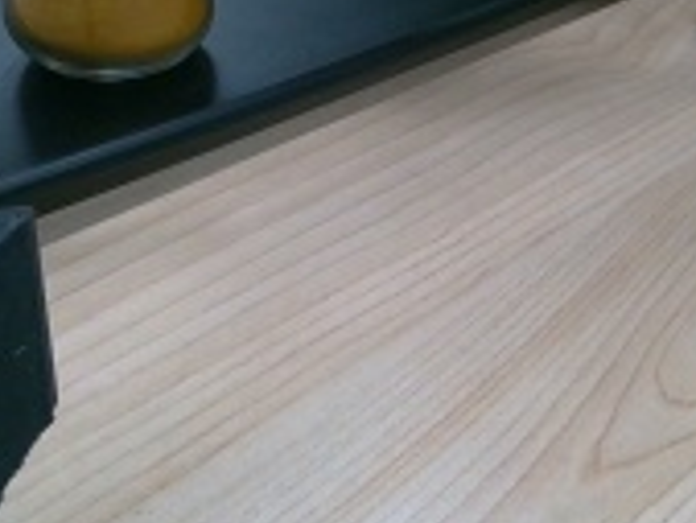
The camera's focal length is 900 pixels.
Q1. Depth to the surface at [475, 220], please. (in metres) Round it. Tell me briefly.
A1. Depth: 0.27 meters.

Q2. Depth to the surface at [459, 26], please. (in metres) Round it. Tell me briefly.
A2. Depth: 0.35 meters.

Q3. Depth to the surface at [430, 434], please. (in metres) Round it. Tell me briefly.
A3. Depth: 0.21 meters.

